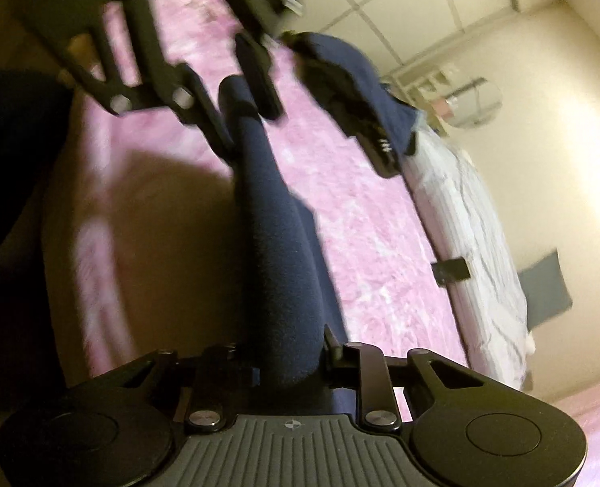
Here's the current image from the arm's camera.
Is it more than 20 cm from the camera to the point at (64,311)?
no
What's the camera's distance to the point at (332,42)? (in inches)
~23.0 in
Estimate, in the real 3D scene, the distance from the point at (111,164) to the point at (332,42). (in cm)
~62.0 cm
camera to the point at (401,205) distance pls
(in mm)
~746 mm
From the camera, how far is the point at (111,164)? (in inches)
~6.7 in
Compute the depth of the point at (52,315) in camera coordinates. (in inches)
~4.3 in
